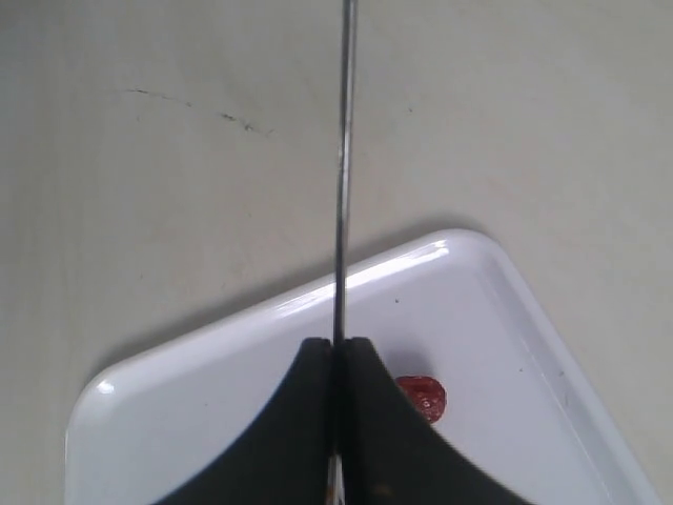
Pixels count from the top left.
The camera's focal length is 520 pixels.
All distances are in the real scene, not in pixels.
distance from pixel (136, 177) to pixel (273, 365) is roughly 0.211 metres
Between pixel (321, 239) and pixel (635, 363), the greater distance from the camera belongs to pixel (321, 239).
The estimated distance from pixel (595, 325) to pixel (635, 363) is 0.023 metres.
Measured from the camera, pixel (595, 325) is 0.252 metres away.
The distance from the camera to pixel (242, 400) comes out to 0.280 metres.
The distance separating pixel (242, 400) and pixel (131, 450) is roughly 0.066 metres.
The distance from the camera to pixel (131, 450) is 0.283 metres.
